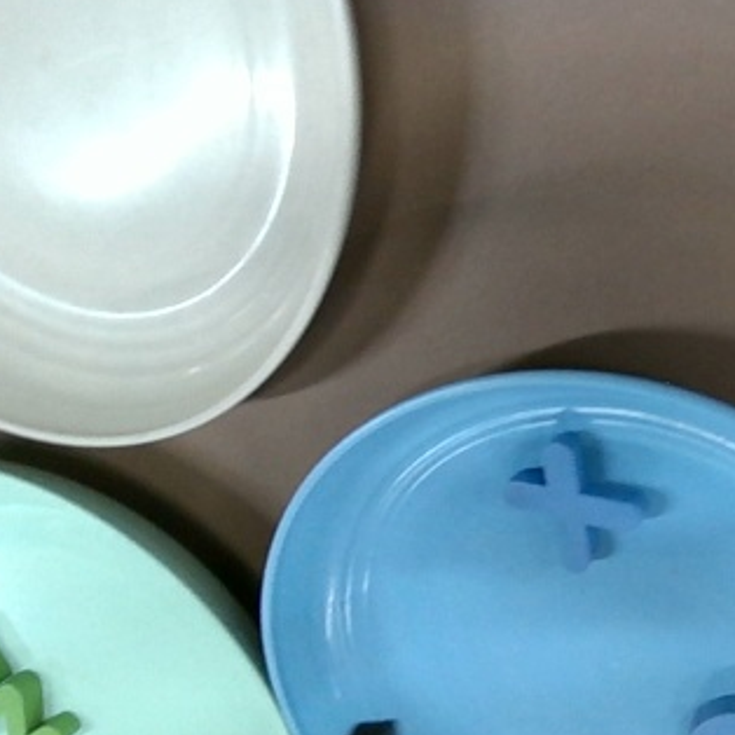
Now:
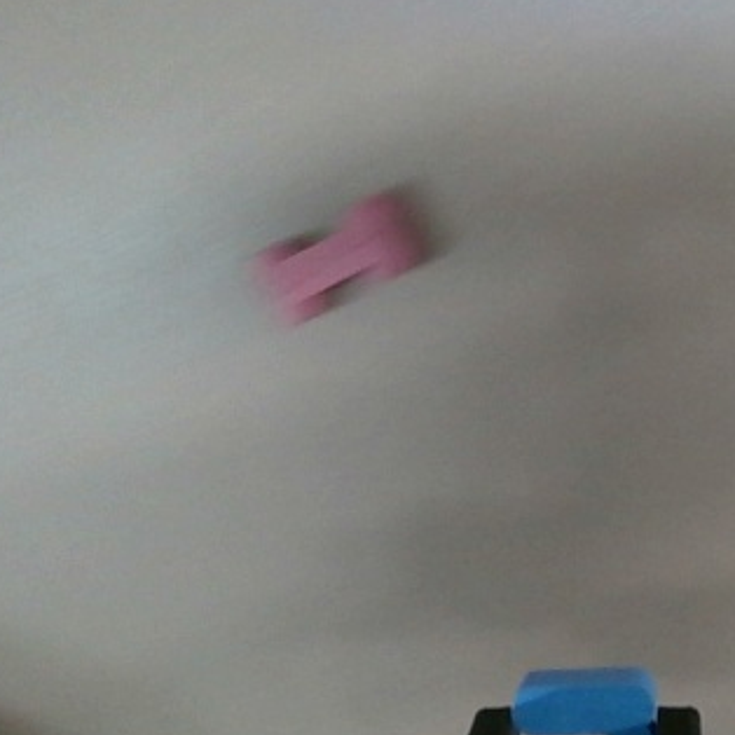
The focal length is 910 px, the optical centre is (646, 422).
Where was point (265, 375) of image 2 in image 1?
out of view
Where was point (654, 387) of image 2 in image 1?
out of view
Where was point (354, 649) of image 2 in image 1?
out of view
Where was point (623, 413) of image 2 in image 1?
out of view
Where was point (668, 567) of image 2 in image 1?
out of view
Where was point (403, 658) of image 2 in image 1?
out of view
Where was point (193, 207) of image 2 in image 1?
out of view
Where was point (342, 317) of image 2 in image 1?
out of view
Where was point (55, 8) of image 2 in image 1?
out of view
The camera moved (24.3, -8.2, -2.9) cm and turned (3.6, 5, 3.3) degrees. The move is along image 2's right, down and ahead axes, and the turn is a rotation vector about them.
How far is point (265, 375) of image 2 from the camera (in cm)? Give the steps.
In image 1: out of view, so can't triangulate
Estimated depth: about 20.0 cm
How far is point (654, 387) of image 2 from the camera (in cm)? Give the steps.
In image 1: out of view, so can't triangulate
Estimated depth: about 19.1 cm
